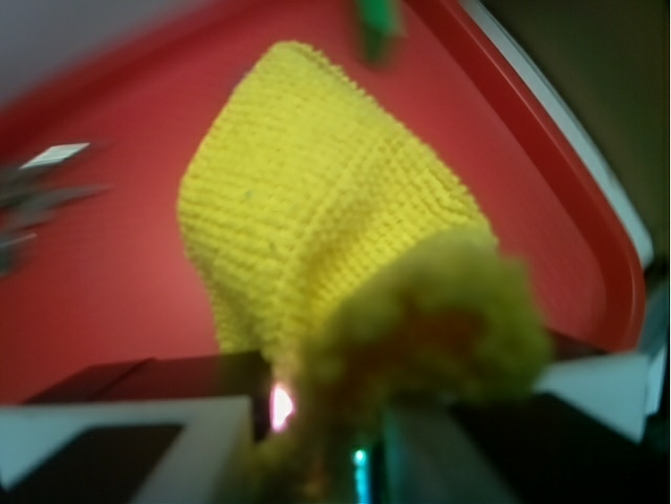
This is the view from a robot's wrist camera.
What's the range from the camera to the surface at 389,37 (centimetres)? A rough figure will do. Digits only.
21
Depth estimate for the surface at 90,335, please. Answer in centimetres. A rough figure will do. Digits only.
18
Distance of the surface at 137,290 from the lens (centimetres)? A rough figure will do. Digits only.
18
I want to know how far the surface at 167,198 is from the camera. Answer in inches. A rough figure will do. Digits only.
7
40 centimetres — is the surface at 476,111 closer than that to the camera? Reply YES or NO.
YES
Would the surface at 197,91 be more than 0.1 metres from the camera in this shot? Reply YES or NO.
YES
